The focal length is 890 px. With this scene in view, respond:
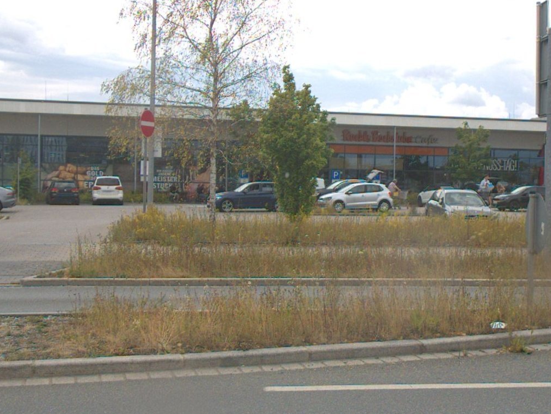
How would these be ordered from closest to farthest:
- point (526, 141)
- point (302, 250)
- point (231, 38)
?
point (302, 250)
point (231, 38)
point (526, 141)

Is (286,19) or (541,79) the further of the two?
(286,19)

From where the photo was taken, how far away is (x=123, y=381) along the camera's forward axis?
21.5ft

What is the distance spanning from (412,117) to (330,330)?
59920mm

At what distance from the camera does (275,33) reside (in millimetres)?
21857

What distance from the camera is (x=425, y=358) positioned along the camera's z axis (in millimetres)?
7441

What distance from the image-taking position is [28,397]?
20.3ft

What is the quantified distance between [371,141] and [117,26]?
5042cm

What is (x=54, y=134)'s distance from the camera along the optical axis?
64.9 metres

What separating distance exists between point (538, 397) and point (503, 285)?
2214mm

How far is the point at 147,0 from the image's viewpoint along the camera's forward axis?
2276cm

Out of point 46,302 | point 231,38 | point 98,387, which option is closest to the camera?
point 98,387

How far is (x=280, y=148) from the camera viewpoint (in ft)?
88.4

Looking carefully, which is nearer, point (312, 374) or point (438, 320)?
point (312, 374)

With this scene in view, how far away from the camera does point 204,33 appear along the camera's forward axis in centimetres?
2109

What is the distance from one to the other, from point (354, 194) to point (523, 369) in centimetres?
3824

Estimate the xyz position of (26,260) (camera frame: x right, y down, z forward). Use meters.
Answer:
(-4.43, 0.90, 16.06)

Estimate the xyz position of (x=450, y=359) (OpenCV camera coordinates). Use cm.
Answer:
(148, 123, 745)

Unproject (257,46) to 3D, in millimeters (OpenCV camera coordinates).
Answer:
(-468, -4037, 23410)

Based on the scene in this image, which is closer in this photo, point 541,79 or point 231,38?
point 541,79

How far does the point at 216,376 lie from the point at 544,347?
3150 mm

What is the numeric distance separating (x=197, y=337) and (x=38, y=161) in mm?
59694

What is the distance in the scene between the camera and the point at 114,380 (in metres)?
6.67
